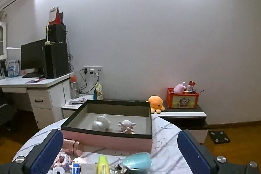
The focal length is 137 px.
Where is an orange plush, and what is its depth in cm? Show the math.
Location: (155, 103)
Edges: (151, 95), (160, 113)
Span in pixels = sqrt((160 - 151)^2 + (113 - 95)^2) = 20 px
Physical span: about 18.3 cm
Depth = focal length * physical span / span in pixels = 137 * 18.3 / 20 = 125.4 cm
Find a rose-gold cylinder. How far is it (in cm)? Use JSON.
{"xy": [71, 146], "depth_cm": 33.1}
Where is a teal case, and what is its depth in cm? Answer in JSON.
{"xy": [137, 163], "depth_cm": 28.0}
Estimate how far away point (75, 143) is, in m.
0.336
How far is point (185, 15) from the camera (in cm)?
118.5
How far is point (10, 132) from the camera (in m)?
1.461
